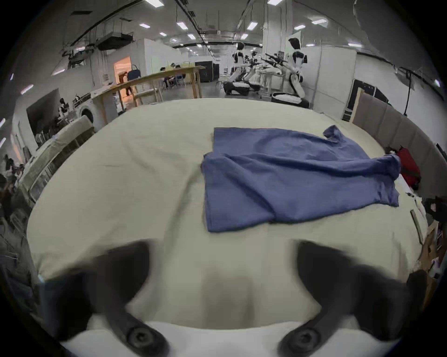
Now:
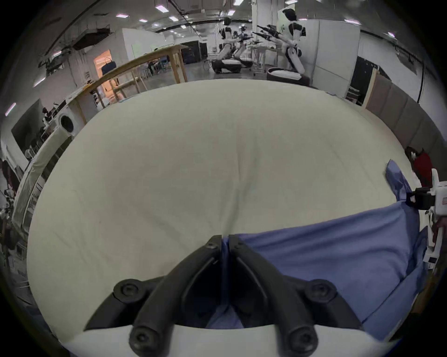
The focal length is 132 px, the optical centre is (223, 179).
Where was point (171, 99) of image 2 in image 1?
[201, 106]
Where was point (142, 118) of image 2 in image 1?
[182, 113]
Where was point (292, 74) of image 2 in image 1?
[293, 98]
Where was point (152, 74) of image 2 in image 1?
[167, 87]
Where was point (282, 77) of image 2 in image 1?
[284, 100]
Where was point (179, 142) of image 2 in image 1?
[215, 125]
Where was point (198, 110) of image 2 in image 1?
[223, 113]
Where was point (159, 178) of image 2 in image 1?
[206, 136]
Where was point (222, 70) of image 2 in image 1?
[232, 91]
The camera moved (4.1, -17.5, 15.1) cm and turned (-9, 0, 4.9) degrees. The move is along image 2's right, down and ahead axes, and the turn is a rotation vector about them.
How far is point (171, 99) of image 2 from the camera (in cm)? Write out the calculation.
In image 1: (201, 106)
Lens distortion: too large to triangulate
Depth by eye ≈ 42.8 cm
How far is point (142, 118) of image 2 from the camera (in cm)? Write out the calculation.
In image 1: (182, 113)
Lens distortion: too large to triangulate
Depth by eye ≈ 35.0 cm
